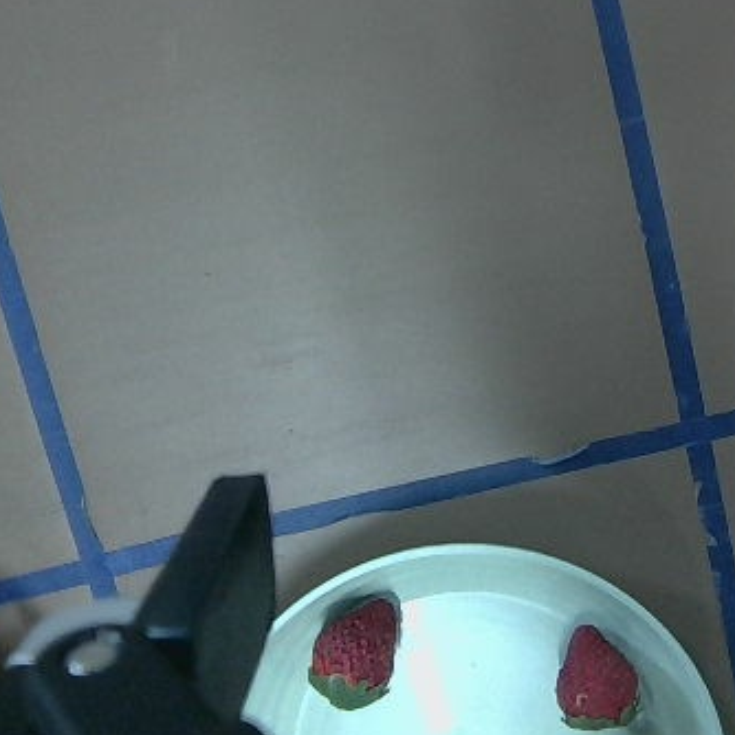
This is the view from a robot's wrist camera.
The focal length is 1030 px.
object width the strawberry at [597, 685]:
1.1 inches.
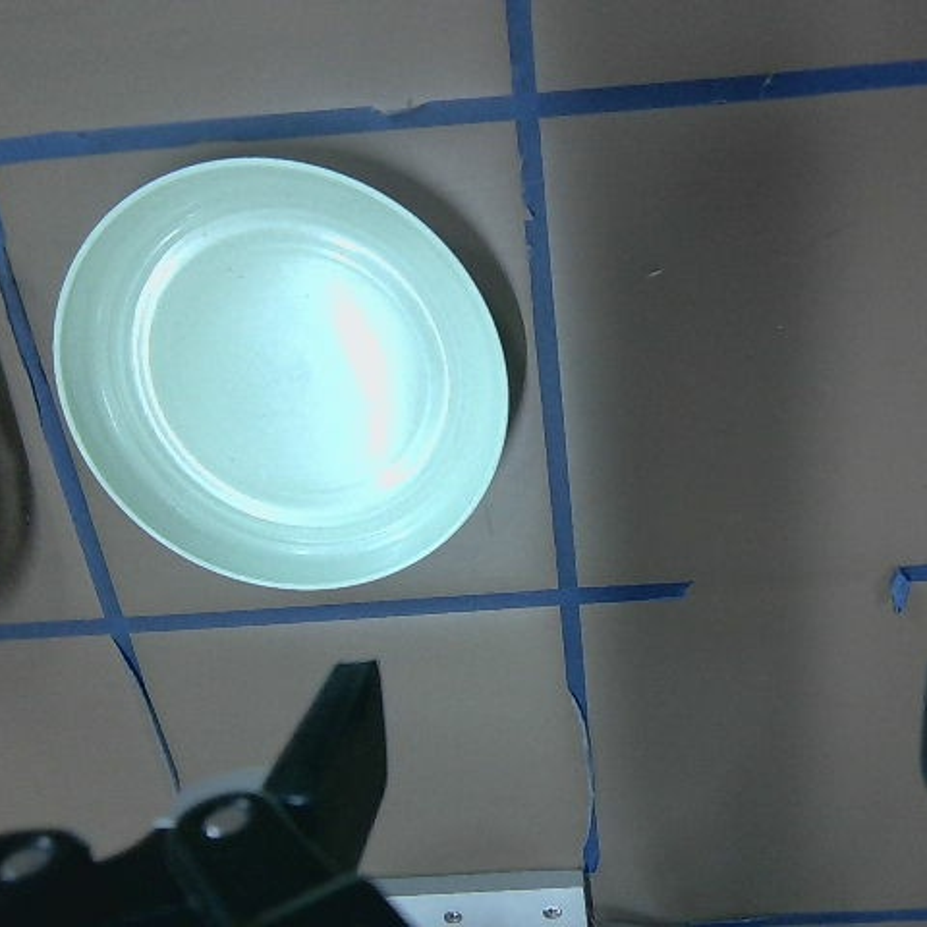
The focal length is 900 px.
object width the plate:
7.7 inches.
